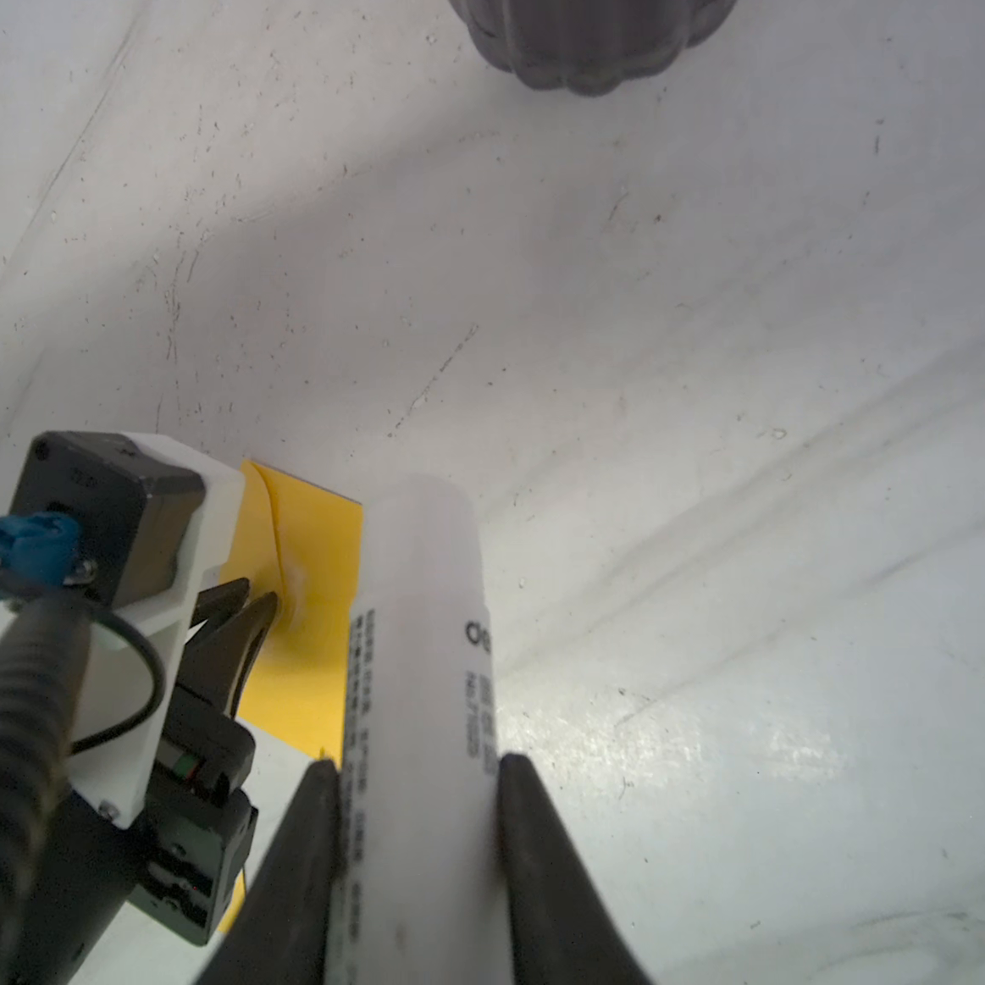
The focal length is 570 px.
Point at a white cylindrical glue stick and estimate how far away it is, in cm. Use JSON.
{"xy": [420, 891], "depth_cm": 6.8}
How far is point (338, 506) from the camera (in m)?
0.24
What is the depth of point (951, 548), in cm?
17.1
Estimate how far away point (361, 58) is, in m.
0.23
